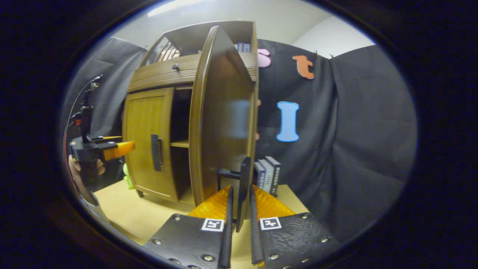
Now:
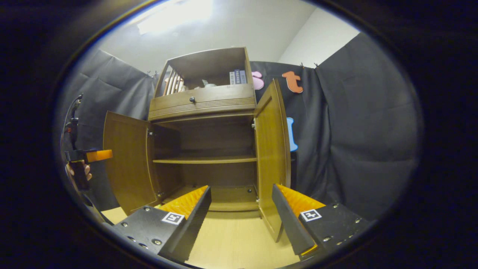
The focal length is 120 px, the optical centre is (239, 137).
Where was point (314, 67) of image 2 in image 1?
[329, 58]
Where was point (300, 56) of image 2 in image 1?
[317, 45]
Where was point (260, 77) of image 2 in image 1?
[267, 55]
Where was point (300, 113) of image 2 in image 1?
[307, 101]
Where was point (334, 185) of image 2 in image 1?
[328, 187]
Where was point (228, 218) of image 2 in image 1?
hidden
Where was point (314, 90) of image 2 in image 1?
[326, 80]
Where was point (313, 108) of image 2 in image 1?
[322, 98]
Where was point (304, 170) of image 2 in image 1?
[300, 165]
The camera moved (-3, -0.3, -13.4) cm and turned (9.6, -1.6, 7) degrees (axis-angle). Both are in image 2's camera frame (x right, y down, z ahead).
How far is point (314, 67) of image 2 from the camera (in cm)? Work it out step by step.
Match in image 1: (329, 58)
Lens distortion: too large to triangulate
Depth ≈ 99.4 cm
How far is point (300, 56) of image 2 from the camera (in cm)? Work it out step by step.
Match in image 1: (317, 45)
Lens distortion: too large to triangulate
Depth ≈ 122.7 cm
